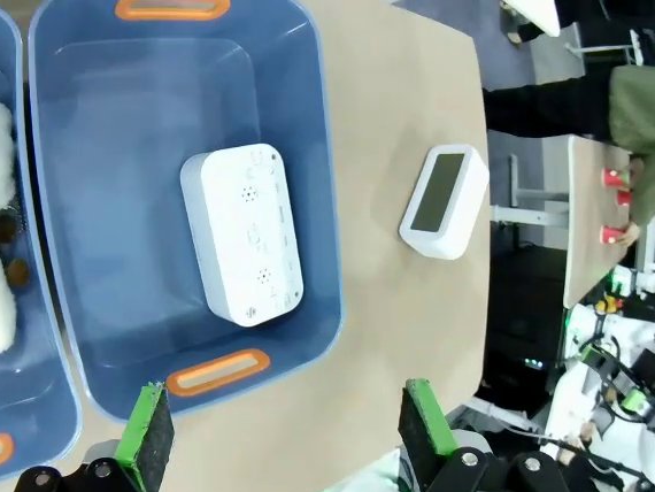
Regarding the picture, is the basket at x=299, y=138 down or up from the clock at x=247, y=236?
a. up b. down
a
Hey, can you tell me if the clock at x=247, y=236 is narrower than 6in?
a. No b. Yes
b
